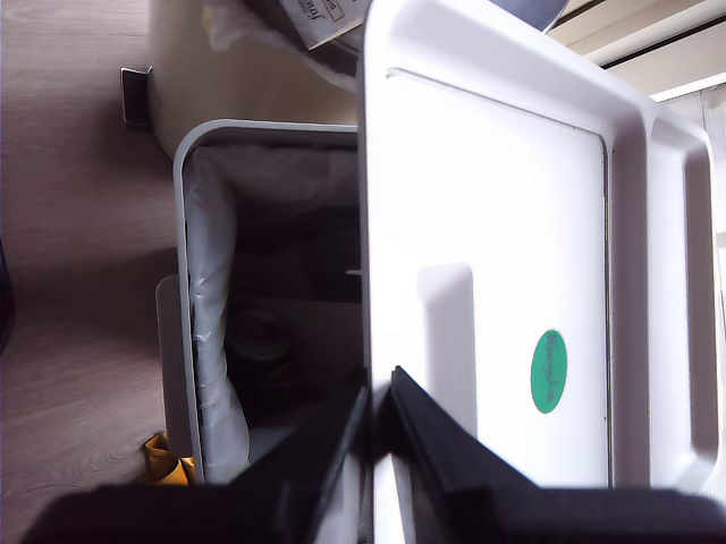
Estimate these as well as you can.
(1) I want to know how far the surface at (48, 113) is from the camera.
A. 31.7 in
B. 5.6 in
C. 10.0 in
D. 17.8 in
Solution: A. 31.7 in
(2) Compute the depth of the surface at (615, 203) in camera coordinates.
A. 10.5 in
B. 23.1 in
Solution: A. 10.5 in
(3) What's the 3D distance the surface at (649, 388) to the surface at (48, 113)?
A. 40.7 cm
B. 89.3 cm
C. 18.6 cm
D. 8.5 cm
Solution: B. 89.3 cm
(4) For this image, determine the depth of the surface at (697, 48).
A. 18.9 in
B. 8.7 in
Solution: A. 18.9 in
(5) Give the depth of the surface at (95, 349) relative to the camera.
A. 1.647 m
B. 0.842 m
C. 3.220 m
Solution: B. 0.842 m
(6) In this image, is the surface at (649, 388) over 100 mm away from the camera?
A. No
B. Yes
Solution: B. Yes
